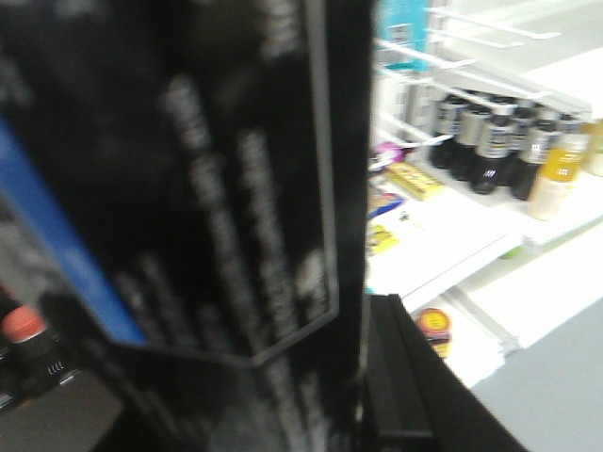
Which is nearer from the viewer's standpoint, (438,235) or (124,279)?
(124,279)

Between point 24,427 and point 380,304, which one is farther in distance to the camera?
point 380,304

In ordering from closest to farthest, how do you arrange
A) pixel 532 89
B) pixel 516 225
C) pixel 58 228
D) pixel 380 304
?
pixel 58 228
pixel 380 304
pixel 532 89
pixel 516 225

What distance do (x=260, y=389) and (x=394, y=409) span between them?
0.023 m

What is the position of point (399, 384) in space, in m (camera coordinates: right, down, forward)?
(0.018, 0.029, 0.076)

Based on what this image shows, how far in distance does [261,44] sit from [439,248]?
83.2 centimetres

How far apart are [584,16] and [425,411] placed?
1.214 metres

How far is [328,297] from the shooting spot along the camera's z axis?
60mm

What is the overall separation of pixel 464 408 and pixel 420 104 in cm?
104.4

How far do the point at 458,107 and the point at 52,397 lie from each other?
1.068m

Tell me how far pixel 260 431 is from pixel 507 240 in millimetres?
883

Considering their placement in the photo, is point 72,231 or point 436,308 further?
point 436,308

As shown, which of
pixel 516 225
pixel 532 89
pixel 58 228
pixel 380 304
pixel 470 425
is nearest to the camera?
pixel 58 228

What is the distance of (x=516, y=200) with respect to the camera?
1026 millimetres

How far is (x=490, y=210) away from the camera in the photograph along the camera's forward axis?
1.003 m

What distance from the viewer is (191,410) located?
0.214 ft

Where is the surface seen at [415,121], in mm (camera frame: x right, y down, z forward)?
(287, -196, 1074)

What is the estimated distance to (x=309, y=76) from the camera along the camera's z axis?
0.152 feet

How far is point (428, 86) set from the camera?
1021mm

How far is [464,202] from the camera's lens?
0.930 meters

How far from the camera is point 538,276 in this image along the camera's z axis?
0.976 meters

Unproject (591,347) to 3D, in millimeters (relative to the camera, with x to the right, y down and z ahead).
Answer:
(759, 359, 1176)

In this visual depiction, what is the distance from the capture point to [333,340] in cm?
6.4
